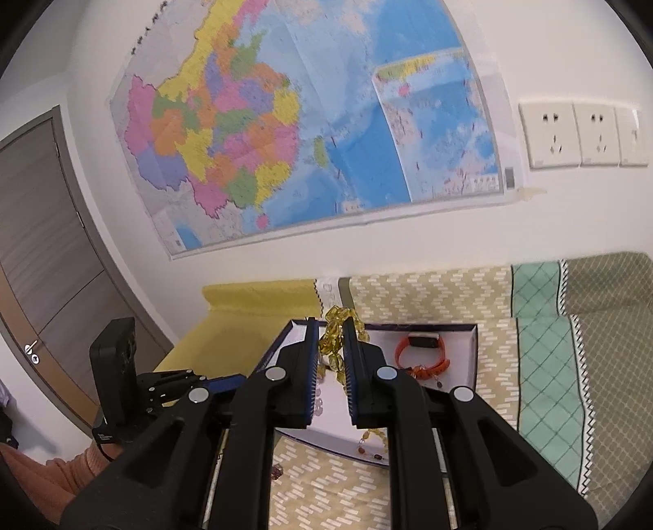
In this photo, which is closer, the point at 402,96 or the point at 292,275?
the point at 402,96

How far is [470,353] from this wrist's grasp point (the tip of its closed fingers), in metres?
0.236

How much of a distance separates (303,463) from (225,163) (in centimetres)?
49.6

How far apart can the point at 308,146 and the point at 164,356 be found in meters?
1.597

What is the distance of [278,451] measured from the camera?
24.3cm

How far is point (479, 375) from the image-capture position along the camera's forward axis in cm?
23.4

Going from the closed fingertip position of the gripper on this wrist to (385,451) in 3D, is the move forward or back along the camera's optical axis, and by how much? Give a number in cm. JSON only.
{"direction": "forward", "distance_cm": 7.5}

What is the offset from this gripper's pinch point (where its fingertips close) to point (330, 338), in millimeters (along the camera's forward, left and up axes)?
(15, 0, -9)

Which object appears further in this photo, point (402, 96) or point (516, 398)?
point (402, 96)

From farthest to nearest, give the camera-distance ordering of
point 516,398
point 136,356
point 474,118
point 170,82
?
point 136,356, point 170,82, point 474,118, point 516,398

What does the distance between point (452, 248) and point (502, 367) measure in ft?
0.613

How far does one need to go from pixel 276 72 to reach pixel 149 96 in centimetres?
39.7

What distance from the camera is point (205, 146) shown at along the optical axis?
0.415 metres

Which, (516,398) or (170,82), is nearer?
(516,398)

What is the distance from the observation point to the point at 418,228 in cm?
35.1

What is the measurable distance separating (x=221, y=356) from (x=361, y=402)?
466mm

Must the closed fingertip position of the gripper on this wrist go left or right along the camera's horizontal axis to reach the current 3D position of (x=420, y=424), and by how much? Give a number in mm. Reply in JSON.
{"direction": "right", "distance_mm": 23}

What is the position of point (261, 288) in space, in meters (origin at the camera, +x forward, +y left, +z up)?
(0.553, 0.152, -0.059)

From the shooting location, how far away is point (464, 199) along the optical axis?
11.64 inches

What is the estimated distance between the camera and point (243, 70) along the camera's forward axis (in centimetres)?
29.8

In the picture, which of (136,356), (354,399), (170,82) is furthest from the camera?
(136,356)

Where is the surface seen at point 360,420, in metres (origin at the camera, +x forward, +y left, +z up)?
(0.064, -0.009, -0.047)

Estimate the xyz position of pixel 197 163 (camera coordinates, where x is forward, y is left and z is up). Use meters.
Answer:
(0.451, 0.279, 0.209)

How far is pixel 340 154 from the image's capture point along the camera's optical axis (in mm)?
333

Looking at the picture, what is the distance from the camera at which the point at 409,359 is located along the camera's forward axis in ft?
0.977

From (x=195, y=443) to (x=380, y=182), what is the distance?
13.68 inches

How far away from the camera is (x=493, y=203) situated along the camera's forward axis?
0.279 m
